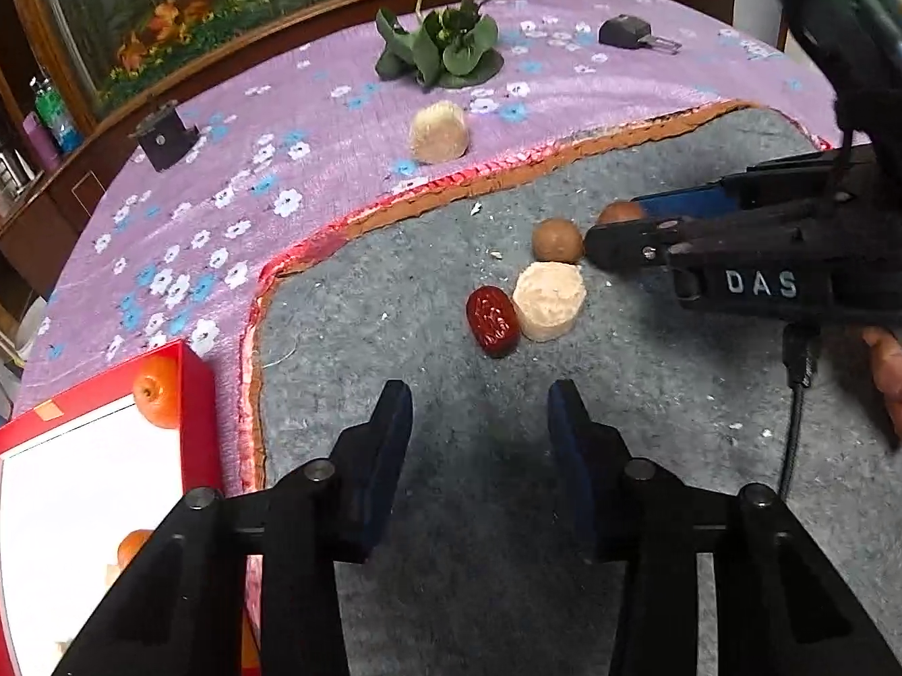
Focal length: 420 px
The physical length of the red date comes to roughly 28 millimeters.
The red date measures 19 millimeters across.
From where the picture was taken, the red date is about 157 millimeters away.
